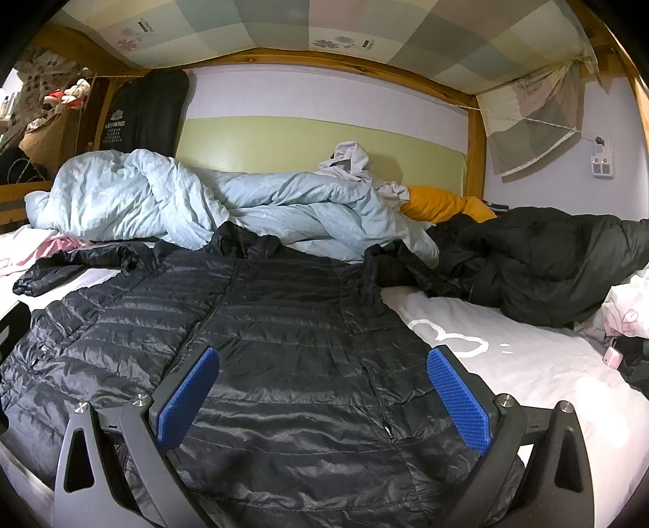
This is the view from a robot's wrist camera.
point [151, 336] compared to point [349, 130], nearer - Point [151, 336]
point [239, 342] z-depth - 234 millimeters
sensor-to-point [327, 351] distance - 245 millimeters
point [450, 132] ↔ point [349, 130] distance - 547 millimeters
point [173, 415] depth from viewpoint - 60 millimeters
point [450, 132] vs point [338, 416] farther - Point [450, 132]
